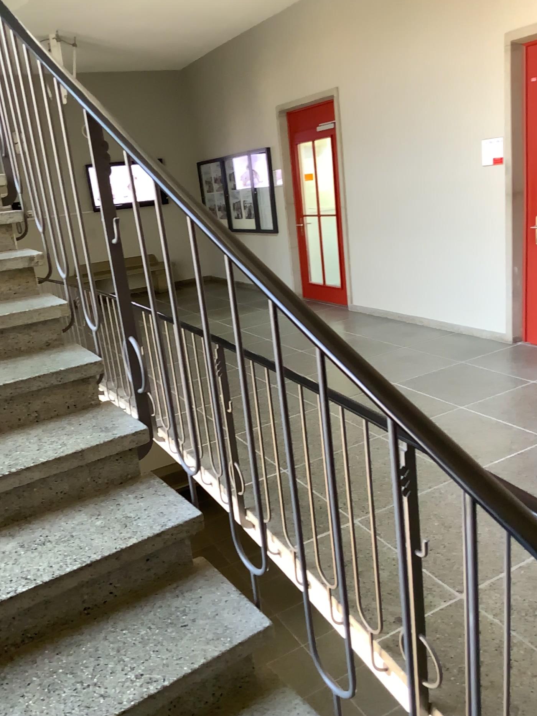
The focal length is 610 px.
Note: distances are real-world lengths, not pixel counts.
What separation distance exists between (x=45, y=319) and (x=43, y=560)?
3.24ft

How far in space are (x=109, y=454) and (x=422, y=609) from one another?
1.03 m

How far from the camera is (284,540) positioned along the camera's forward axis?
274 centimetres

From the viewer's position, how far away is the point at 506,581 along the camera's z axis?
1486mm

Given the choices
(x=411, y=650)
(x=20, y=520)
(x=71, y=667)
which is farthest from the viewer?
(x=411, y=650)

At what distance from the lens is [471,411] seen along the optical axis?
397cm

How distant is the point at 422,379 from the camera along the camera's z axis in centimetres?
455

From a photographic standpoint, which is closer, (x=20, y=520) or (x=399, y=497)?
(x=399, y=497)

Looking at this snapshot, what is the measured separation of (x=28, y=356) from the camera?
83.7 inches

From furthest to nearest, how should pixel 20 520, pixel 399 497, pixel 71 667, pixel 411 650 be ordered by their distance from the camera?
1. pixel 411 650
2. pixel 20 520
3. pixel 71 667
4. pixel 399 497

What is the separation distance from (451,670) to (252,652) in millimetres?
645

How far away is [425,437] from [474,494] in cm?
12

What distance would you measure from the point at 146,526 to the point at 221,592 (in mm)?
255

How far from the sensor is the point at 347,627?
7.25 feet

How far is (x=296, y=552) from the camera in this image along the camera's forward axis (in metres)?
2.61

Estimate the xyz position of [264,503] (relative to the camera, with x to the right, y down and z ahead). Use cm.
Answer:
(-2, 66, 277)

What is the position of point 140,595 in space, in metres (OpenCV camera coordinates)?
(-0.32, 0.60, 1.56)

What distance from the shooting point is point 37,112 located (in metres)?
2.06

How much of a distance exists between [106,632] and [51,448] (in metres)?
0.55

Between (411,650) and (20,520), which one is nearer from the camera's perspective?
(20,520)

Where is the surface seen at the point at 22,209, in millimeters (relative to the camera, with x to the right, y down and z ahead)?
(-1062, -640, 2631)

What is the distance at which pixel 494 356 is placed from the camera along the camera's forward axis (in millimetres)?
4843
